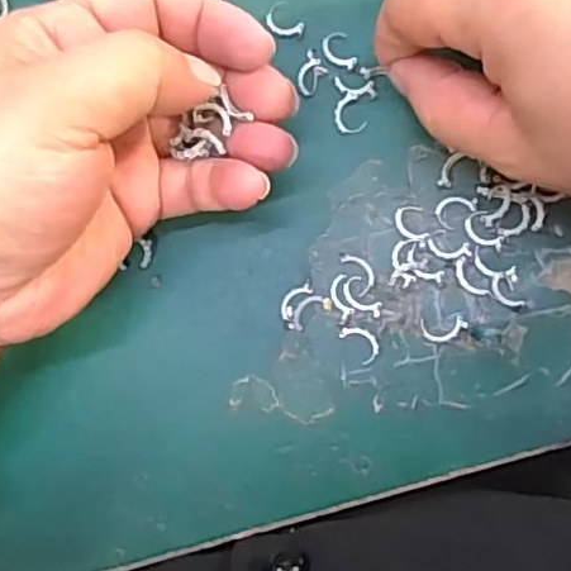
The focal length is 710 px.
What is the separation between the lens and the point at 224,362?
0.764 feet

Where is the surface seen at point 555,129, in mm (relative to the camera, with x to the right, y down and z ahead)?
(66, -38, 173)

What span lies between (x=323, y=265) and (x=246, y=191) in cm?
4.6

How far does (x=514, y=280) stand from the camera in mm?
226

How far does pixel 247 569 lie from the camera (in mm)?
204

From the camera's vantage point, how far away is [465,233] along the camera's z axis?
0.230 m

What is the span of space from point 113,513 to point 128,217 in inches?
3.70

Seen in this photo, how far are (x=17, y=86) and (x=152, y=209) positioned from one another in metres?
0.065

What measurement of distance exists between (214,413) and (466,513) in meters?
0.083

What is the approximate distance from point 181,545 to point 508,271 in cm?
13.4

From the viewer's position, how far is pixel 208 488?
9.06 inches

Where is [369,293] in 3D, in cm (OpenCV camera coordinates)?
(2.7, 0.2, 23.0)

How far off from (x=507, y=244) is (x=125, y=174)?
0.403 ft

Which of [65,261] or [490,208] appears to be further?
[490,208]

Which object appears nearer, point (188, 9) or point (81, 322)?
point (188, 9)

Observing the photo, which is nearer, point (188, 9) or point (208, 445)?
point (188, 9)

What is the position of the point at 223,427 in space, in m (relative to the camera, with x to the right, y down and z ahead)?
(-0.020, 0.045, 0.231)

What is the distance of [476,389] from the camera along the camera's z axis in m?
0.227

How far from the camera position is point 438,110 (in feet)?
0.681

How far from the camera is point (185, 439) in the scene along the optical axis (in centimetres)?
23.2

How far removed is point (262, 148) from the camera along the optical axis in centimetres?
20.4
